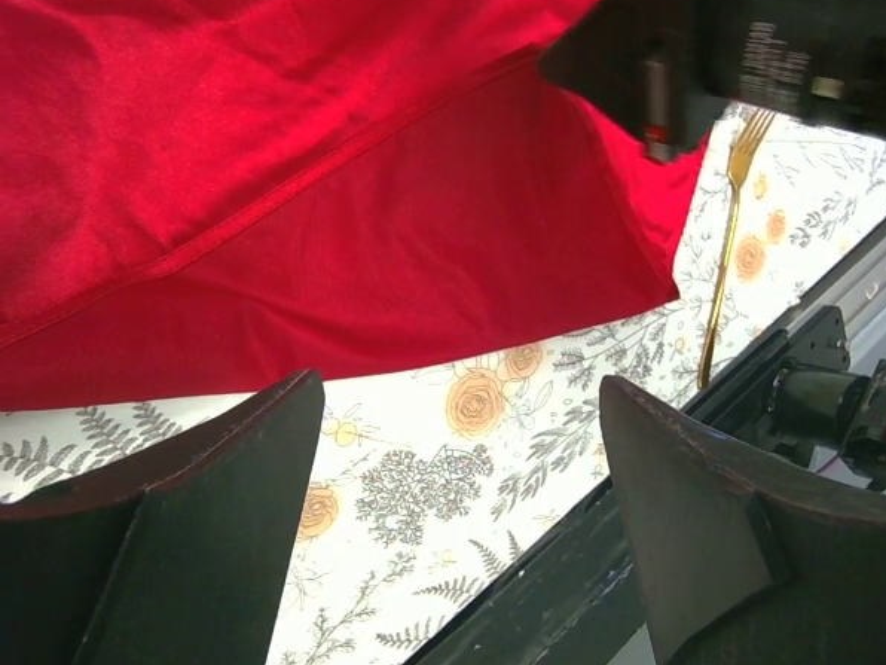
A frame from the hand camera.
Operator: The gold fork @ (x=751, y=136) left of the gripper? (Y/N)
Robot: N
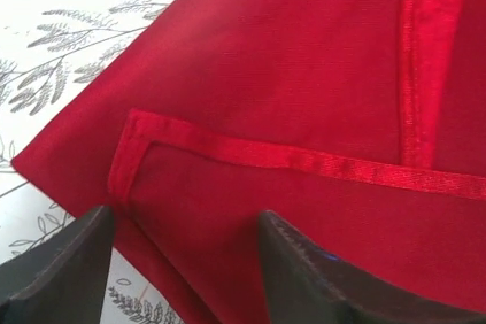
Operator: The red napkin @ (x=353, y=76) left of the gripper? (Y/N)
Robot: N
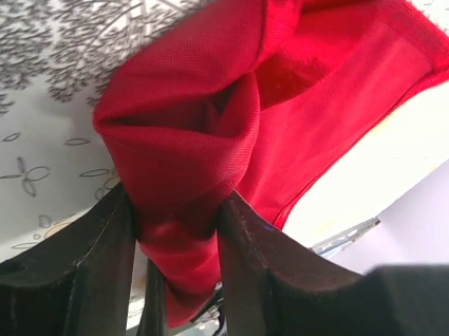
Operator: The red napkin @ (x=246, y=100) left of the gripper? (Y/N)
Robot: N
